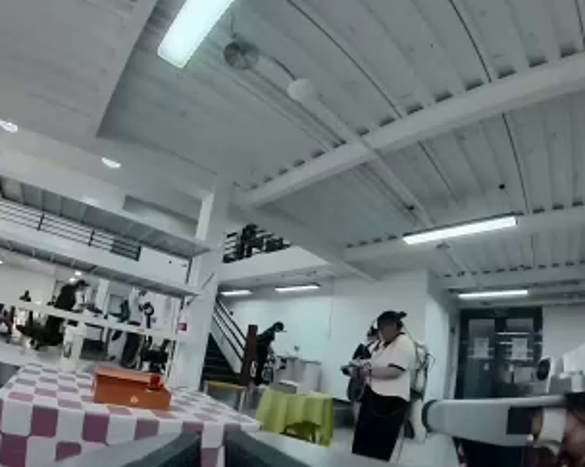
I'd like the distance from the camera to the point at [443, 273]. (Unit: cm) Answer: About 539.4 cm
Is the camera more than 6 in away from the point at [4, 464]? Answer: Yes
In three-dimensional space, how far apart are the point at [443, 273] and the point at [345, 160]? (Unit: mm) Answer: About 3832 mm
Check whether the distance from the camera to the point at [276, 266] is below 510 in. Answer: Yes
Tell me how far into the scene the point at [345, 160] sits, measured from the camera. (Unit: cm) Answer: About 266.6 cm
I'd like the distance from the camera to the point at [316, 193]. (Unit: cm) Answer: About 350.5 cm
